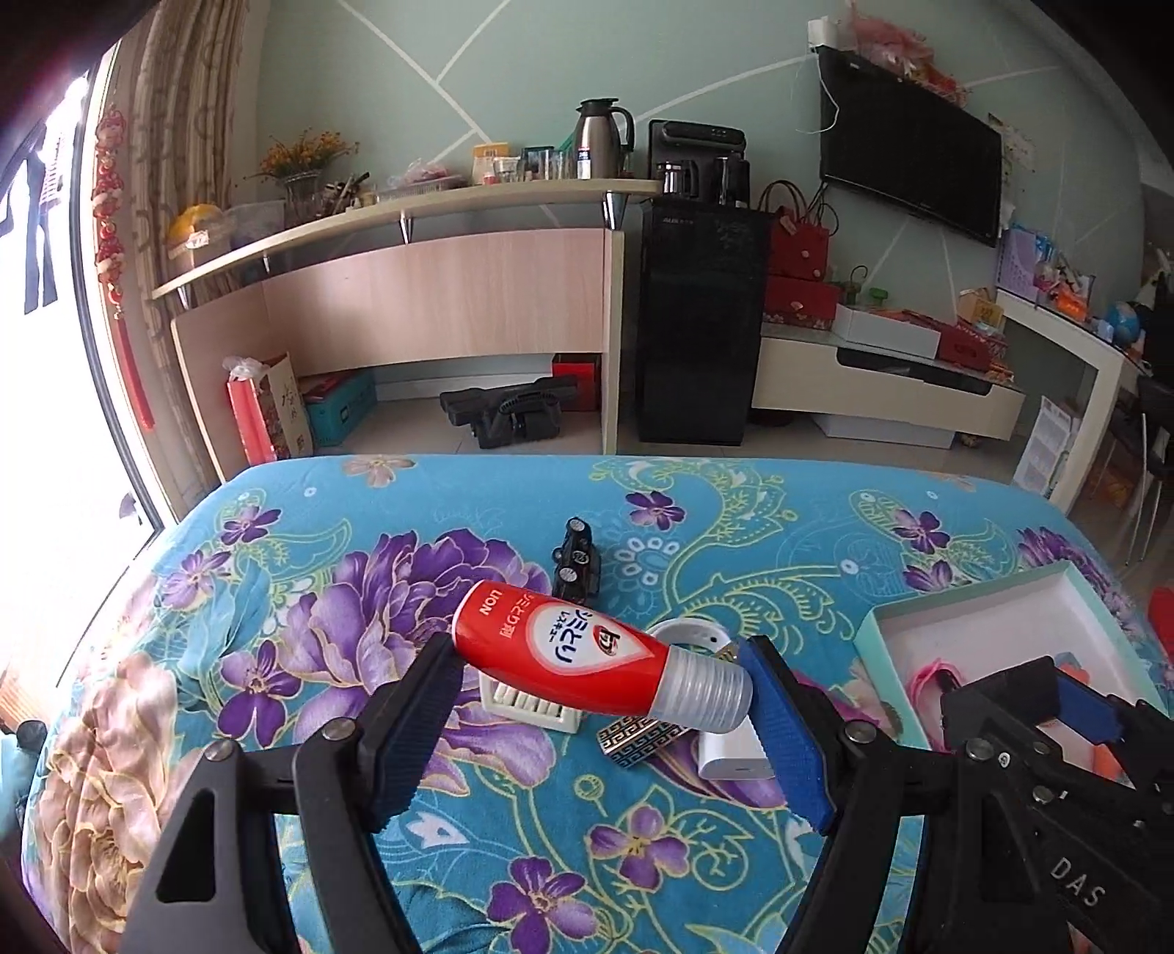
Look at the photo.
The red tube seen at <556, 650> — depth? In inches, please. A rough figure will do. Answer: Around 4 inches.
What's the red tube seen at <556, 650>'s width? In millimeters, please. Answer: Somewhere near 23 millimeters.
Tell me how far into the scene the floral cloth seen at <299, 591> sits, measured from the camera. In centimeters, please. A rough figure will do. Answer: It's roughly 28 centimeters from the lens.
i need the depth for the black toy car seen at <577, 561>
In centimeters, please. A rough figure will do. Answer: 27 centimeters, roughly.
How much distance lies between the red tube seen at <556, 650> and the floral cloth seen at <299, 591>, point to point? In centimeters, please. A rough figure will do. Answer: Around 27 centimeters.
